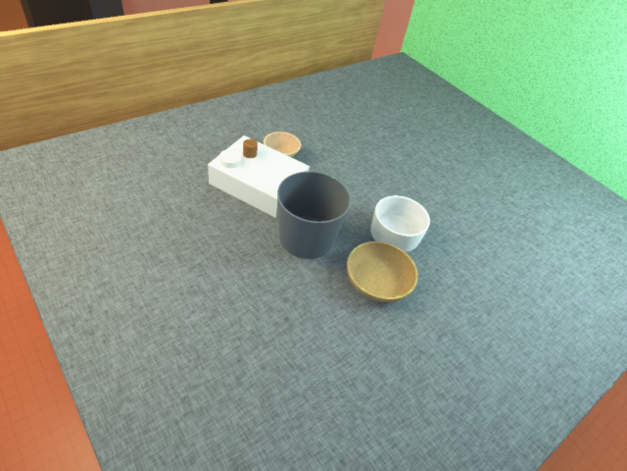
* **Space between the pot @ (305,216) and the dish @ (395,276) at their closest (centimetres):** 4.1
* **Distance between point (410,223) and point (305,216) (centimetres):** 23.6
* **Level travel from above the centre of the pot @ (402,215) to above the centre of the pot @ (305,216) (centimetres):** 19.7
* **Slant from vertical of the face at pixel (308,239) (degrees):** 6
